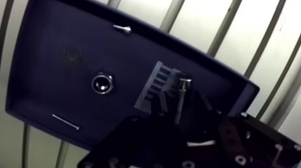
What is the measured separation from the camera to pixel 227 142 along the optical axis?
0.099 metres

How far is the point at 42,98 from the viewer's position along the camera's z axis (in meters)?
0.178

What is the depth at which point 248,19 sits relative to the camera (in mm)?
169

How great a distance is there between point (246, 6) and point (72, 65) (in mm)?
172

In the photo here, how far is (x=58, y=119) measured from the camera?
18.5cm

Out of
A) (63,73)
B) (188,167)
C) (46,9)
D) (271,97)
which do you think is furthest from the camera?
(271,97)

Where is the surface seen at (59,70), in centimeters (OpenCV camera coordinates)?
(-8.4, -1.3, 16.9)

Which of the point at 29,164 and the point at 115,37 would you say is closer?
the point at 115,37

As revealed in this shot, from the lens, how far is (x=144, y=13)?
162mm

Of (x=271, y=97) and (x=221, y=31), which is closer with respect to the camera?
(x=221, y=31)

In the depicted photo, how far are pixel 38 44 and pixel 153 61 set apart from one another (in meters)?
0.106

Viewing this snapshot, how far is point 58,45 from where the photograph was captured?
6.34 inches

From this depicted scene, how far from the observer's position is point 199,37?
0.568 ft

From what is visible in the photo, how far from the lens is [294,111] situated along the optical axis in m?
0.204

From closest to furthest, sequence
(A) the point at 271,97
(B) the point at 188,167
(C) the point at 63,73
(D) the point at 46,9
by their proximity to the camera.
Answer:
(B) the point at 188,167 < (D) the point at 46,9 < (C) the point at 63,73 < (A) the point at 271,97

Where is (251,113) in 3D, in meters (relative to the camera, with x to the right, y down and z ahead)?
(0.119, 0.034, 0.210)

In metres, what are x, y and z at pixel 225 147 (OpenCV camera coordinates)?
(0.039, 0.033, 0.094)

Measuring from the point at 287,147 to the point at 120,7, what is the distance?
16.2cm

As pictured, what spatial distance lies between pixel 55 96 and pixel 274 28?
0.235 meters

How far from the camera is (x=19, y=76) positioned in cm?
15.8

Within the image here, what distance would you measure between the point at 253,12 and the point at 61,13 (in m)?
0.178

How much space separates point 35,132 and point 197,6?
0.218 meters
